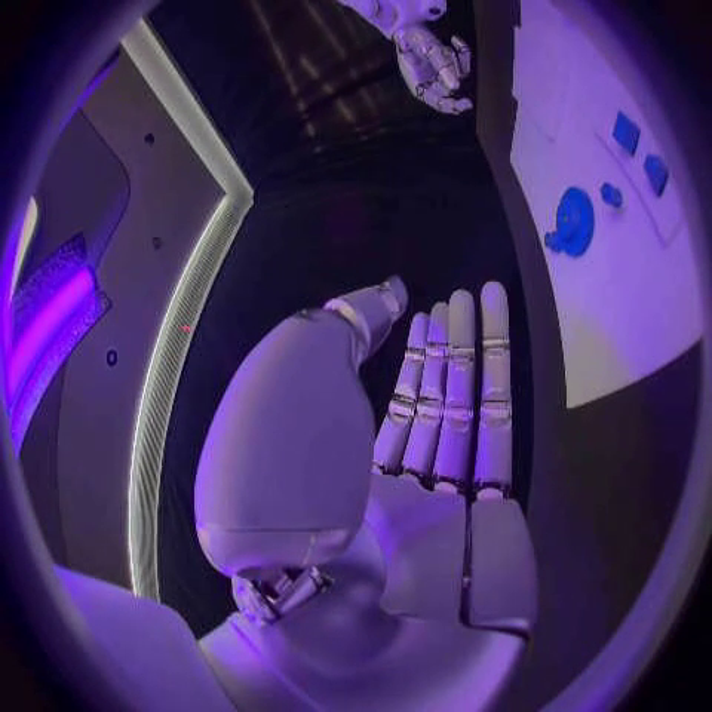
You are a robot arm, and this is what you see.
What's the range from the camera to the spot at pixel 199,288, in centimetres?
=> 133.3 centimetres
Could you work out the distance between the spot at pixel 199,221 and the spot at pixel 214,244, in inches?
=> 9.5 inches
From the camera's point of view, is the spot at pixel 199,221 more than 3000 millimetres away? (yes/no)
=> no
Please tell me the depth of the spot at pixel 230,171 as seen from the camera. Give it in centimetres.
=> 138.4 centimetres
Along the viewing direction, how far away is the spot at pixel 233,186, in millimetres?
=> 1440 millimetres
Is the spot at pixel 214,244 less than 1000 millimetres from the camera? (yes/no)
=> no
